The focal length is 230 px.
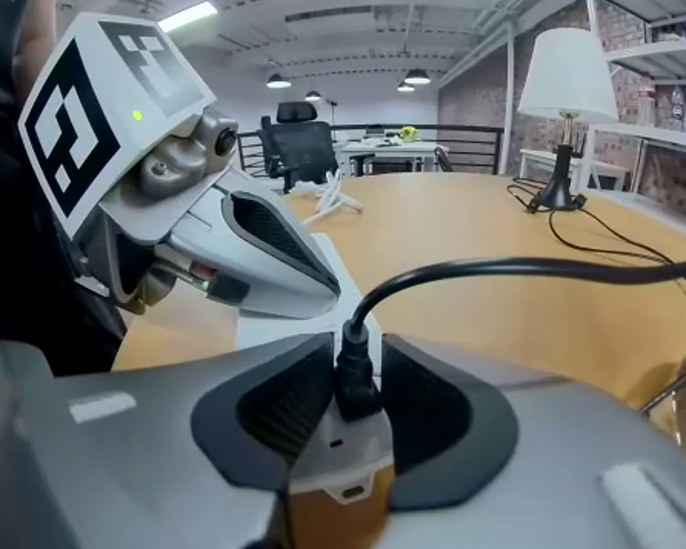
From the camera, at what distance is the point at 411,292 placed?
20.3 cm

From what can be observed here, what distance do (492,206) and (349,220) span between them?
280mm

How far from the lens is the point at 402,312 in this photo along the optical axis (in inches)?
7.23

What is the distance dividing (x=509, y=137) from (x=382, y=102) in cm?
273.6

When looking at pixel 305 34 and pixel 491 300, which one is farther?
pixel 305 34

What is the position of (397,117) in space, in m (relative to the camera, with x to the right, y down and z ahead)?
(1.095, -3.171, 3.890)

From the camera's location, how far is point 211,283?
11.3cm

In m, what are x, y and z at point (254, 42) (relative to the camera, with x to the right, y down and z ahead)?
(-1.730, -3.983, 2.687)

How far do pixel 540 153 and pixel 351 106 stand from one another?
3809mm

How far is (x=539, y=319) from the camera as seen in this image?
0.154 metres

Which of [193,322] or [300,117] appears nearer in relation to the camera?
[193,322]

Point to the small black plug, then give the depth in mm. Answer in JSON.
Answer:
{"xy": [352, 379], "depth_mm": 107}

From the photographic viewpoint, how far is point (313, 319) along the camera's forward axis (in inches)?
6.11

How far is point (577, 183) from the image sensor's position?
0.954 meters

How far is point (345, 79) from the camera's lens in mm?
3559

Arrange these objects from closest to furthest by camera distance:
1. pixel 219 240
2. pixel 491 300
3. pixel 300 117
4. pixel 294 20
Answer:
pixel 219 240
pixel 491 300
pixel 300 117
pixel 294 20

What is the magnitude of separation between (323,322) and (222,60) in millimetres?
5302

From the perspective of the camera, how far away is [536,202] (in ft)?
1.048
